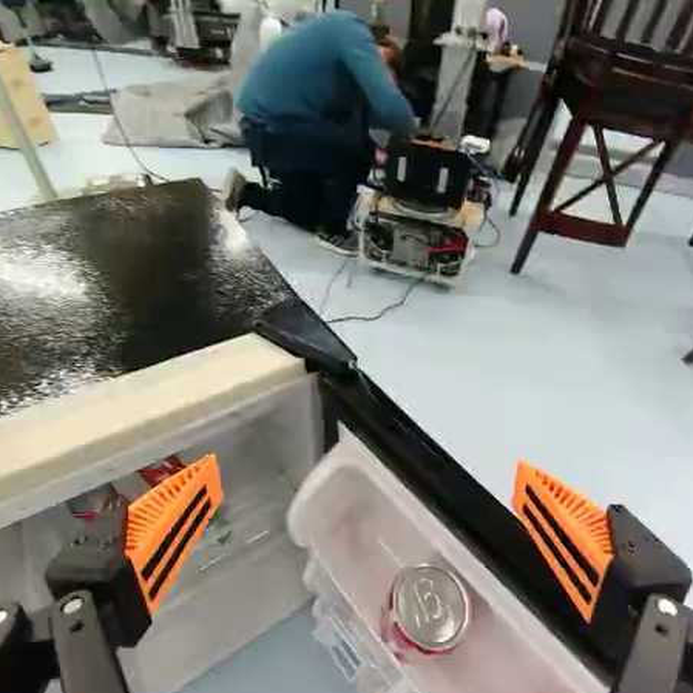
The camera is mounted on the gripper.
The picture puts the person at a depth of 59 in.
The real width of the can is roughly 2 in.
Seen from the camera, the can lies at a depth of 10 in.
